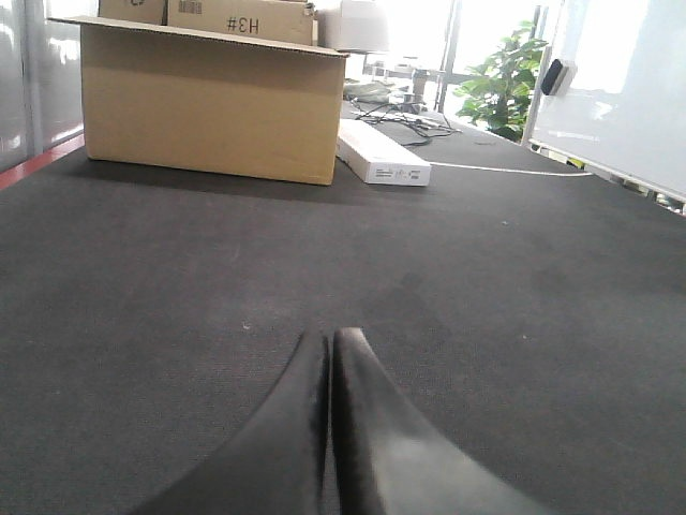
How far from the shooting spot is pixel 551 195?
1161 millimetres

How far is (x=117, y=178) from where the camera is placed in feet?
2.923

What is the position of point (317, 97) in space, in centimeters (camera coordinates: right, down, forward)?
(-2.7, -24.4, 94.2)

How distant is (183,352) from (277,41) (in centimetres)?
58.2

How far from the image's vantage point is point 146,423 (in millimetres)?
358

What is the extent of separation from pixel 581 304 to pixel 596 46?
3.915 ft

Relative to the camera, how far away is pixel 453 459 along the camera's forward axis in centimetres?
6.9

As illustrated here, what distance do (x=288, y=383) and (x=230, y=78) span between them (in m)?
0.895

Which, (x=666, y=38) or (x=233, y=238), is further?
(x=666, y=38)

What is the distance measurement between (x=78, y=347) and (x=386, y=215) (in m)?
0.553

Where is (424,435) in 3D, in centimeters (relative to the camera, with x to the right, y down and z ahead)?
(1.3, 2.9, 7.6)

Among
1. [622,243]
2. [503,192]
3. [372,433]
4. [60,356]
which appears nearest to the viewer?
[372,433]

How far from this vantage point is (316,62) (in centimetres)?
91.4

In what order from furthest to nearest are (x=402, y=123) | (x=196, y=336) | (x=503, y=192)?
1. (x=402, y=123)
2. (x=503, y=192)
3. (x=196, y=336)

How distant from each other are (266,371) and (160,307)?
14.0 centimetres

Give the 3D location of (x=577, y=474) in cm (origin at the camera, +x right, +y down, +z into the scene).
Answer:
(16.5, 16.2, 36.2)

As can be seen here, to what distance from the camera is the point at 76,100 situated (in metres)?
1.192

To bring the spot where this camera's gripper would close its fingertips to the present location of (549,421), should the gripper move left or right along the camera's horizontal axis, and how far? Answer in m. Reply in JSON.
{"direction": "right", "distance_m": 0.166}

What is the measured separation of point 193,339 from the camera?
45.8 centimetres

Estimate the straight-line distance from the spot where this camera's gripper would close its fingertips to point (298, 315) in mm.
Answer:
405

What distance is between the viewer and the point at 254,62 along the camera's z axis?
910 mm

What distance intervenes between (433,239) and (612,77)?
3.287ft

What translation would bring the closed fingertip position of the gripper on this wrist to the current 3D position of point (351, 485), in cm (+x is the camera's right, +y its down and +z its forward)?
(0.2, 0.8, -3.9)

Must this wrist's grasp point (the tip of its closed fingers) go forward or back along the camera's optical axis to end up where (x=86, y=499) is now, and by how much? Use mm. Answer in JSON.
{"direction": "forward", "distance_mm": 177}

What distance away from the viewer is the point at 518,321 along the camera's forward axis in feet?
1.862

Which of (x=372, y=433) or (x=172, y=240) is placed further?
(x=172, y=240)

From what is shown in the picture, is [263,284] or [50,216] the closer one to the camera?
[263,284]
